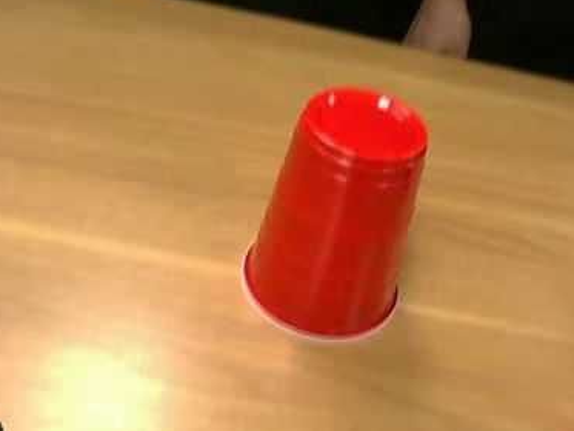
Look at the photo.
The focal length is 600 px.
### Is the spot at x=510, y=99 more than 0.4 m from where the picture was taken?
yes

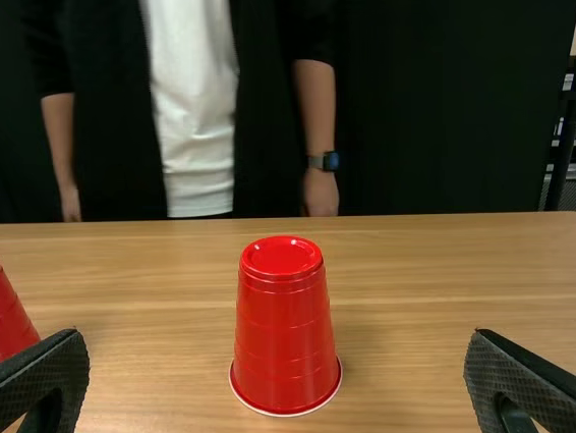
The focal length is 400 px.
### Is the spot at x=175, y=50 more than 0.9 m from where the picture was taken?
no

